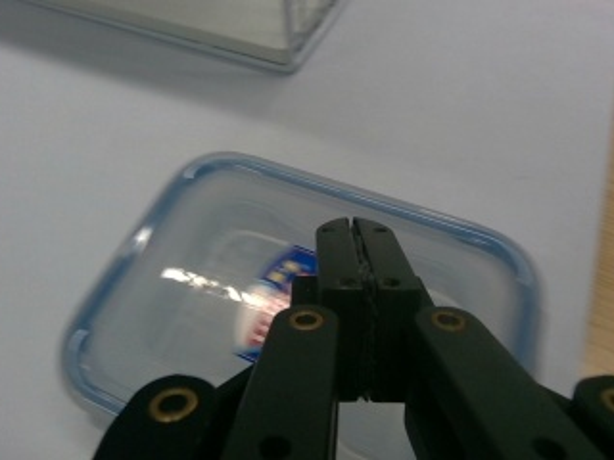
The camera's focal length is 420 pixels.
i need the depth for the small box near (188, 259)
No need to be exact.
0.19 m, roughly.
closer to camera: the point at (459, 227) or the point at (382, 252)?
The point at (382, 252), I think.
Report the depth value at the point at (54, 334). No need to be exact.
0.17 m.
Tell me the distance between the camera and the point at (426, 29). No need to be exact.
I'd estimate 0.26 m.
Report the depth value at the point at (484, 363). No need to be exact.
It's 0.06 m away.
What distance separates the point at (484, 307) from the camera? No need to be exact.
Roughly 0.17 m from the viewpoint.
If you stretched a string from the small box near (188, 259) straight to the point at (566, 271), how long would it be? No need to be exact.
~0.16 m
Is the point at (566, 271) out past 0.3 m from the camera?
No
